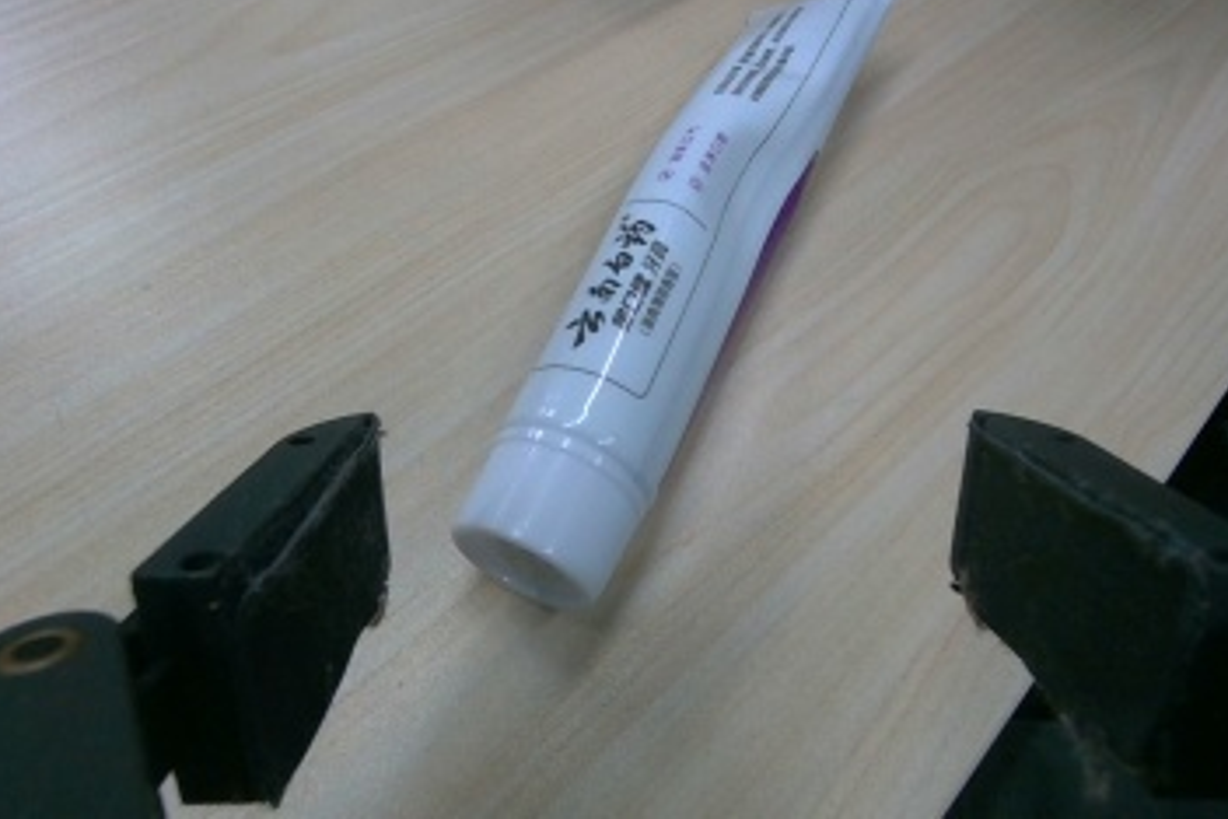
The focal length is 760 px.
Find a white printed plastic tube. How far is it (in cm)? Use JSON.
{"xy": [603, 407], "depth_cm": 12.5}
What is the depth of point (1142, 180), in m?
0.213
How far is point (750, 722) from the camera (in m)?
0.127
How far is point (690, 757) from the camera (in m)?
0.124
